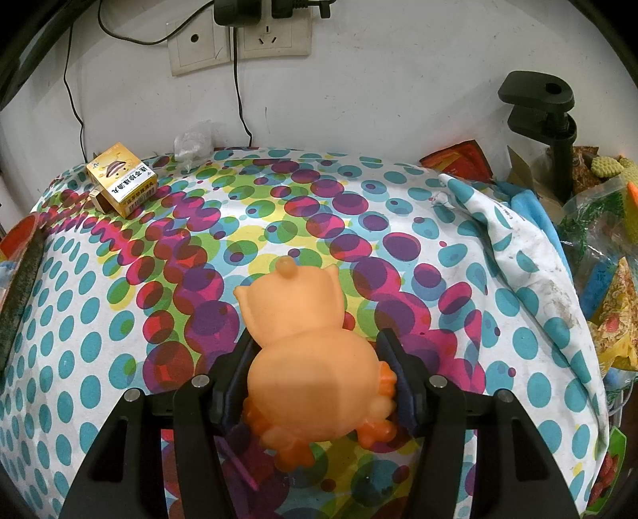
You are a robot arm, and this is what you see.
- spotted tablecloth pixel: column 398, row 247
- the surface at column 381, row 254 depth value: 16.3 centimeters
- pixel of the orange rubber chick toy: column 310, row 351
